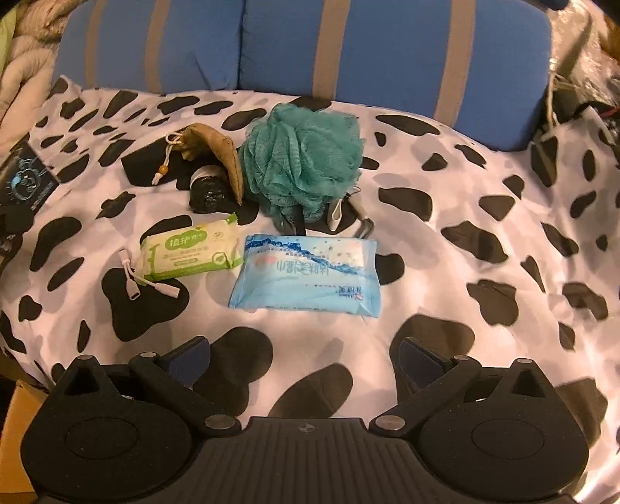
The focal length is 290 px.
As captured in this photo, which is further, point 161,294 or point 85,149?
point 85,149

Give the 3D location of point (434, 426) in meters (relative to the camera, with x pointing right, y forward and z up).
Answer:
(0.028, 0.053, -0.034)

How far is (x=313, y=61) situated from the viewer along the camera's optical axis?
42.0 cm

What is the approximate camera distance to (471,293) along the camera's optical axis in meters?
0.239

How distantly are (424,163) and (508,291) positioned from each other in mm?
205

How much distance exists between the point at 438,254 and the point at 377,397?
14.7cm

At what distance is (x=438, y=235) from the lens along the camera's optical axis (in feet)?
0.904

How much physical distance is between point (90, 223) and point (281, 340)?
0.949ft

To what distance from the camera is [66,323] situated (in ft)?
0.722

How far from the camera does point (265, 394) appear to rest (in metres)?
0.201

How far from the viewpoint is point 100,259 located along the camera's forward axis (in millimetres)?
263

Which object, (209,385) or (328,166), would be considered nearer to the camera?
(209,385)

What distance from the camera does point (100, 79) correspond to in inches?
18.49

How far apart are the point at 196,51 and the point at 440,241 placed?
0.573 metres

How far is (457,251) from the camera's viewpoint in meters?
0.277

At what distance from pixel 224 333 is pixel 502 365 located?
0.243 meters

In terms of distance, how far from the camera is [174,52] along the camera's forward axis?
0.436 metres

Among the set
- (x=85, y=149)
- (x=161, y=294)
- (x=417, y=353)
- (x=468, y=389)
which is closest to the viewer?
(x=468, y=389)

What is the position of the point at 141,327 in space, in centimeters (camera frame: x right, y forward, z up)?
(-14.6, 22.6, -5.1)

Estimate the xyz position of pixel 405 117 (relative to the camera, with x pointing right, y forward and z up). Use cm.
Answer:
(16.9, 42.5, 25.8)

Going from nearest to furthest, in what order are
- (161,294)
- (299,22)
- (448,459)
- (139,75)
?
(448,459)
(161,294)
(299,22)
(139,75)

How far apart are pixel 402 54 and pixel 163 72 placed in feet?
1.603

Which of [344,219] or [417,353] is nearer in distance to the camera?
[417,353]
